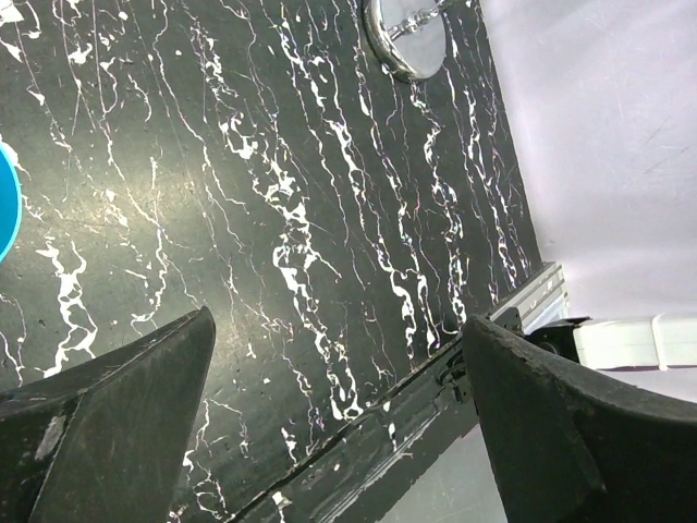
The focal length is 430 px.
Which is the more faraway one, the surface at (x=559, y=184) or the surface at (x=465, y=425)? My answer is the surface at (x=559, y=184).
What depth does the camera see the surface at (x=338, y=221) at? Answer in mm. 488 mm or so.
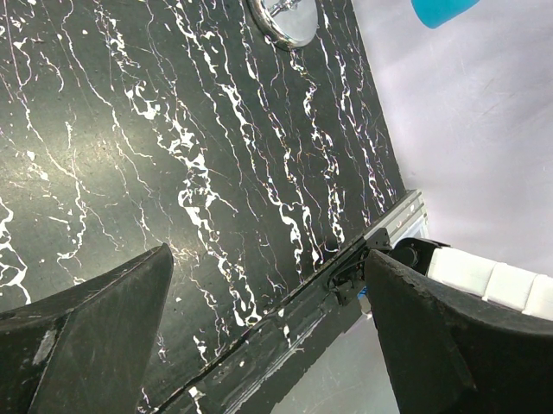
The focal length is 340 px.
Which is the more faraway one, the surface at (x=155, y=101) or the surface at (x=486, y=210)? My answer is the surface at (x=486, y=210).
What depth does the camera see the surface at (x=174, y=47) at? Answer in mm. 427 mm or so.
